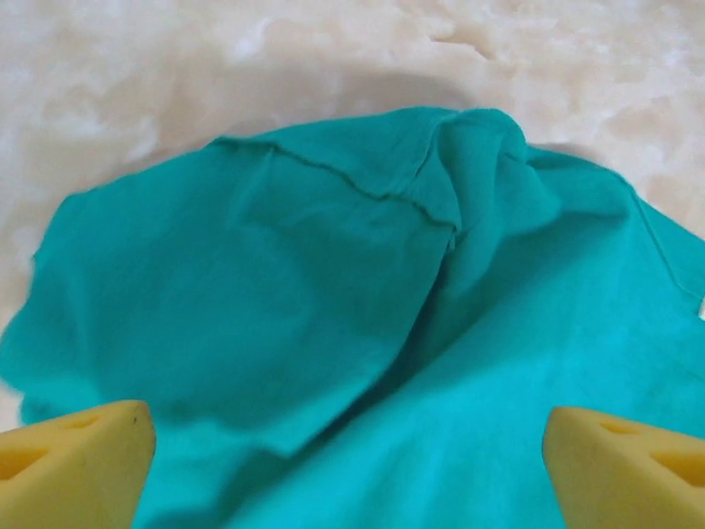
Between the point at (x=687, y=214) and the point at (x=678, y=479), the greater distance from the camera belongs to the point at (x=687, y=214).
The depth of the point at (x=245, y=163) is 16.4 cm.
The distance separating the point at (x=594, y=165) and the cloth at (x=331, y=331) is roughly 12.2 cm.
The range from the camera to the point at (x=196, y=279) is 15.4 cm.
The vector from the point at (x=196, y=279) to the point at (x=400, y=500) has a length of 10.5 cm.
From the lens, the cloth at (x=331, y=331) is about 15.1 cm away.
